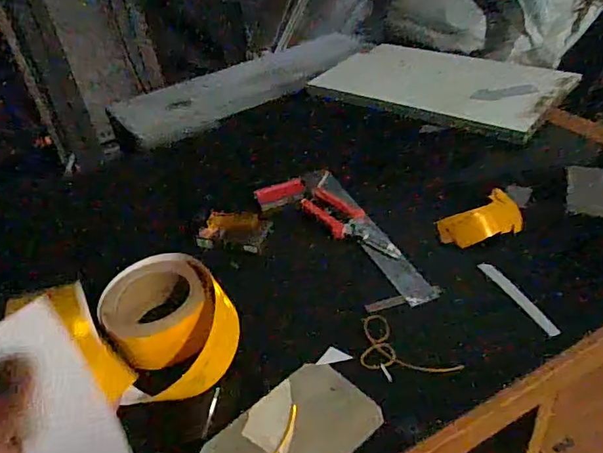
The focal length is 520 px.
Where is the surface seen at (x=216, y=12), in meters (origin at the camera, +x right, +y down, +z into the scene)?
(-0.202, -0.511, 1.259)

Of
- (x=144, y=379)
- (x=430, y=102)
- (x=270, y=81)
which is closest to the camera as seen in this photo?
(x=144, y=379)

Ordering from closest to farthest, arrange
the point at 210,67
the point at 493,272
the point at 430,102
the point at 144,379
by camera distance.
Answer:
the point at 144,379
the point at 493,272
the point at 430,102
the point at 210,67

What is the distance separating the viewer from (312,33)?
131.4cm

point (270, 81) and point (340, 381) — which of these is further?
point (270, 81)

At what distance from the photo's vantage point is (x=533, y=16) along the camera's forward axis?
1.01 meters

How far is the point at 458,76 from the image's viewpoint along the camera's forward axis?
100.3 centimetres

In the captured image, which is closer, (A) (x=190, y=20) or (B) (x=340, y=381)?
(B) (x=340, y=381)

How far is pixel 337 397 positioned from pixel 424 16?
94.9 cm

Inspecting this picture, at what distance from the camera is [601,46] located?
122.9 cm

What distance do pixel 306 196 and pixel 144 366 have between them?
33.2 centimetres

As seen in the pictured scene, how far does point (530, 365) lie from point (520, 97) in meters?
0.52

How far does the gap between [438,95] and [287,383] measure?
2.370ft

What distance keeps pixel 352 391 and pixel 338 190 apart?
32.4 cm

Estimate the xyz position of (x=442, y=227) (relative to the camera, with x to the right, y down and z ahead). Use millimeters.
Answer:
(186, 2, 680)

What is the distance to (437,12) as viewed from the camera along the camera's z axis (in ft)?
3.75

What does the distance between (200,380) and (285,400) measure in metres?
0.09

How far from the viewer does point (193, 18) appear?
4.073 feet

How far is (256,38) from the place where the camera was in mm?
1299

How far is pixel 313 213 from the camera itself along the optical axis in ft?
2.38

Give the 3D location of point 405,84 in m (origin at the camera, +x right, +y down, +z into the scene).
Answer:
(0.216, -0.293, 1.077)

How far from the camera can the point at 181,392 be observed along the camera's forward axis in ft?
1.58

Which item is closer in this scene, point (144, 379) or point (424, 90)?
point (144, 379)
